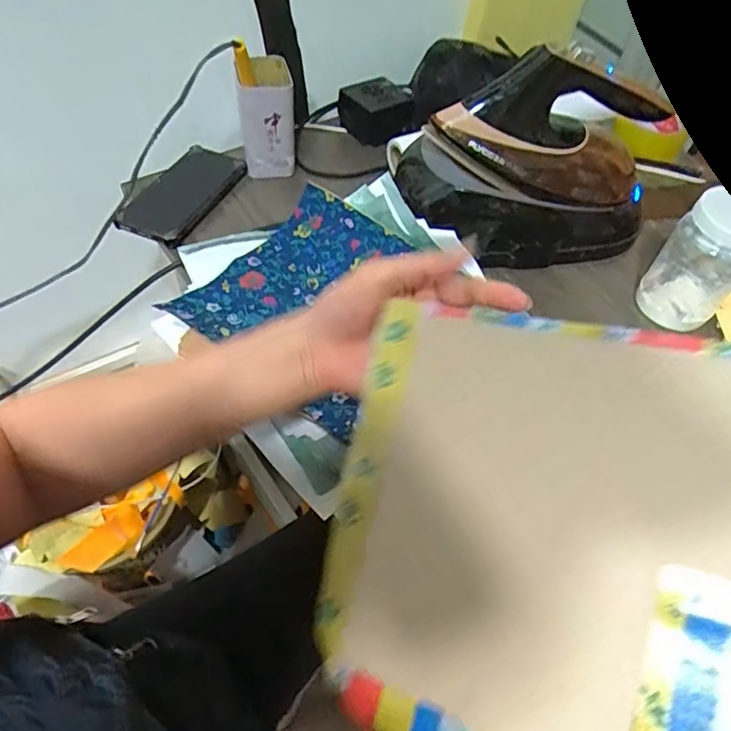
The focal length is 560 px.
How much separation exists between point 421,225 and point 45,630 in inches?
18.42

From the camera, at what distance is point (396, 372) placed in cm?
29.7

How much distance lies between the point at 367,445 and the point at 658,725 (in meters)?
0.17

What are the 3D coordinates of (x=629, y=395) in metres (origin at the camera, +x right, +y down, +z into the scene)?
(0.115, 0.013, 0.246)

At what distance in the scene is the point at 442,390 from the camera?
0.28m

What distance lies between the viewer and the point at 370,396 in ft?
0.98

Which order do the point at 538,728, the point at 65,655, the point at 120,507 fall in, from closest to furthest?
1. the point at 538,728
2. the point at 65,655
3. the point at 120,507

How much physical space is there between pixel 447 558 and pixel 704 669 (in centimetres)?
10.8

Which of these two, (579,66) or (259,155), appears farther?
(259,155)

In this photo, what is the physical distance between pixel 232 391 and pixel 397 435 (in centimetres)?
13.8

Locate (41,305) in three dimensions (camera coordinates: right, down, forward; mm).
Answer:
(-407, -75, 708)

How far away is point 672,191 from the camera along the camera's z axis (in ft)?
2.39

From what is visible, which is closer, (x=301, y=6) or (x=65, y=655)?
(x=65, y=655)

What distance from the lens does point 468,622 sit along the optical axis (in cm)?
25.7

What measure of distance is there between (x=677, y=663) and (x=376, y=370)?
18.2 centimetres

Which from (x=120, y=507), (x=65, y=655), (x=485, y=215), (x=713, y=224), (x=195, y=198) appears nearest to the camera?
(x=65, y=655)

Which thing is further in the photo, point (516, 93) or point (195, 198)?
point (195, 198)

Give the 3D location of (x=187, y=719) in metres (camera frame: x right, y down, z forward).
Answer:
(-0.132, 0.263, 0.419)

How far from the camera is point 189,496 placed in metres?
1.03

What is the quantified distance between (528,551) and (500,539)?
0.043 ft

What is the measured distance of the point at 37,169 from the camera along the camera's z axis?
2.007 feet

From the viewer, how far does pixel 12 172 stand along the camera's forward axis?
617mm

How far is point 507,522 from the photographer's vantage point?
257 millimetres
